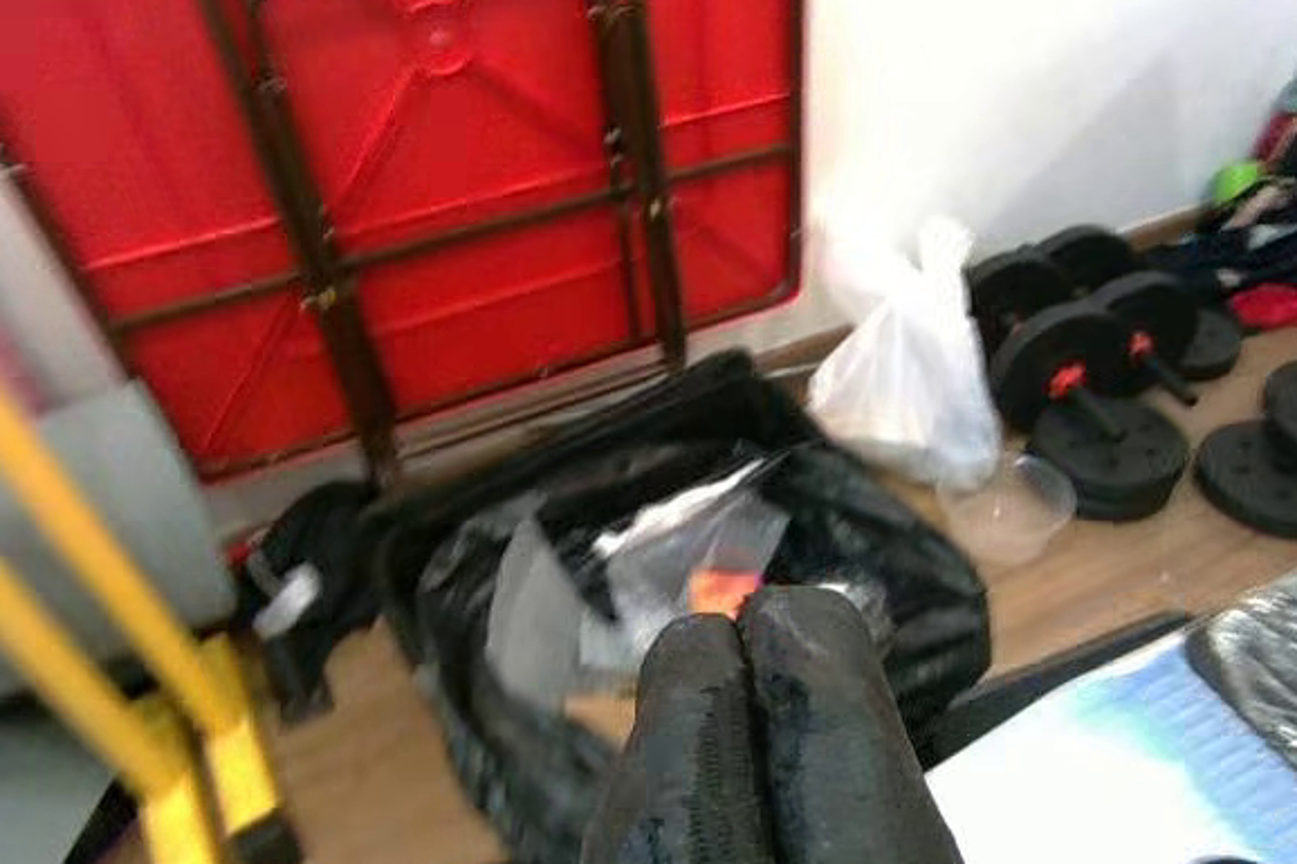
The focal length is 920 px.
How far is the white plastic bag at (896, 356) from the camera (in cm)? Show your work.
Physical size ≈ 31.8 cm
Opposite edges: (883, 245), (911, 477)
Apparent size = √((911 − 883)² + (477 − 245)²) = 234 px
Distance from the camera = focal length × physical size ÷ apparent size = 920 × 31.8 ÷ 234 = 125.0 cm
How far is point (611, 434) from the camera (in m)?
0.94
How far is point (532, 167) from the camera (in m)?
1.04
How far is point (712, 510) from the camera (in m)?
0.89
